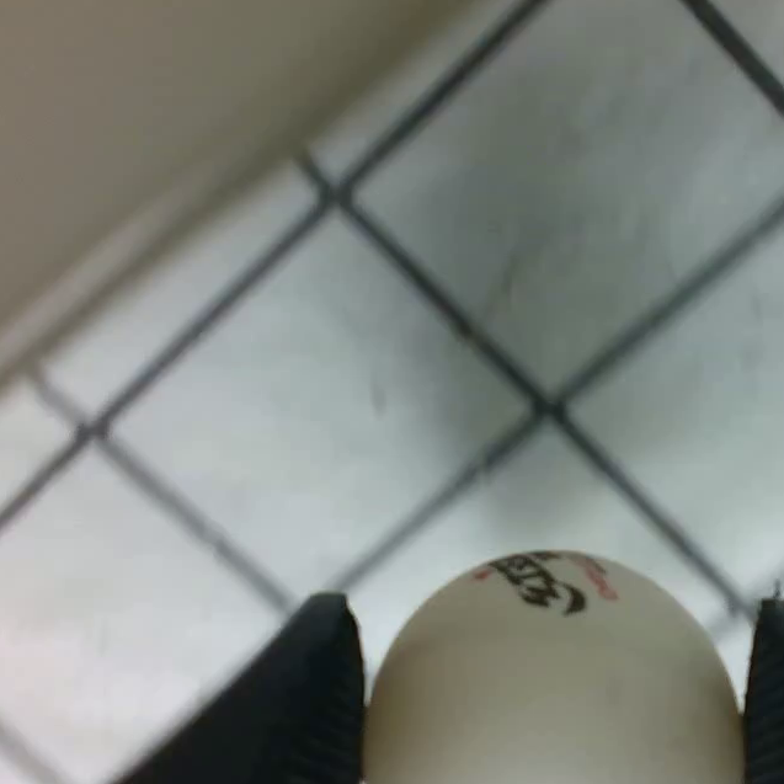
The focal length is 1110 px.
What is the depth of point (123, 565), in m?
0.145
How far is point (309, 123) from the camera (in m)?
0.131
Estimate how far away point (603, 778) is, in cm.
10.0
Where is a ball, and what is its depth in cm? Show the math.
Location: (552, 707)
Edges: (373, 692), (734, 692)
Span in pixels = 734 - 373 = 361 px
Physical span ≈ 3.6 cm
Distance = focal length × physical span / span in pixels = 1110 × 3.6 / 361 = 11.1 cm
